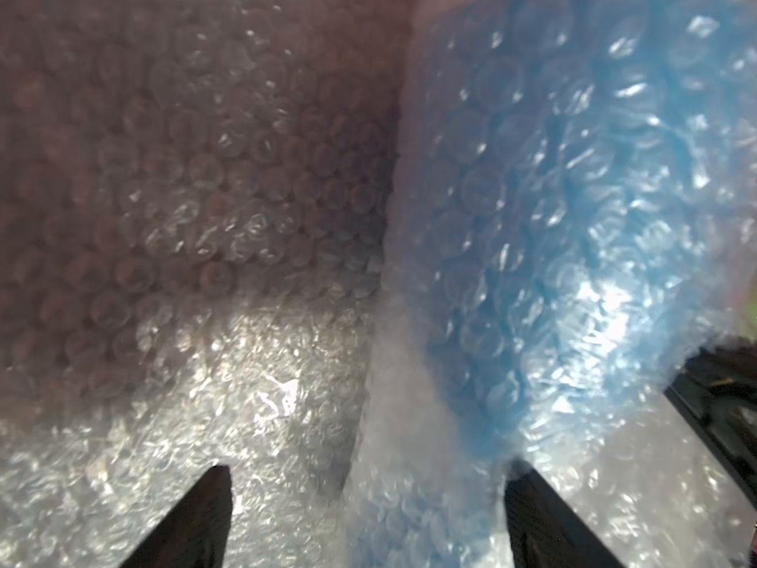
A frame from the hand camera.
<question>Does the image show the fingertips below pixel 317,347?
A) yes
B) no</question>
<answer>A</answer>
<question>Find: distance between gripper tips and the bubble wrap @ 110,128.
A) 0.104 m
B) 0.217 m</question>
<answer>A</answer>
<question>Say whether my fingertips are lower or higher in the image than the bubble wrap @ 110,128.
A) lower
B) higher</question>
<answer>A</answer>
